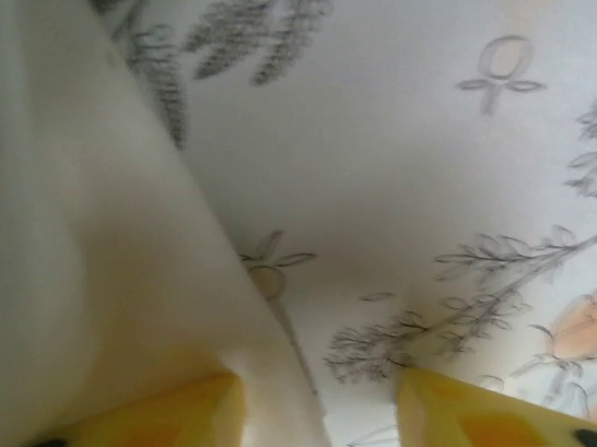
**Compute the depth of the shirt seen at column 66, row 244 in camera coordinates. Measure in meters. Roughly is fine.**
0.07

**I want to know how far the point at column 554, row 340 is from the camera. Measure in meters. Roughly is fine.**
0.08

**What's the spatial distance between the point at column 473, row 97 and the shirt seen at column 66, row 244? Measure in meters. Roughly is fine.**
0.07

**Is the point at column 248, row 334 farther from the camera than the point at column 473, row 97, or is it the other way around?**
point at column 248, row 334

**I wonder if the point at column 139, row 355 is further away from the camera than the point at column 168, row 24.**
yes

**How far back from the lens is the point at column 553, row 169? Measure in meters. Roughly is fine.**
0.06

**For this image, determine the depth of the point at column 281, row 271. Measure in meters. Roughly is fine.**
0.08

